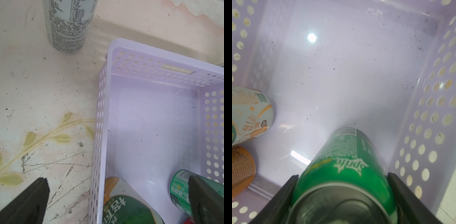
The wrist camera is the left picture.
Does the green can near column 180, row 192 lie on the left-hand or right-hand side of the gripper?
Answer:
Right.
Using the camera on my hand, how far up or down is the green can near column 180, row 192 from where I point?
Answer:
0.154 m down.
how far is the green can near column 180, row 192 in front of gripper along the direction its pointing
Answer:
0.096 m.
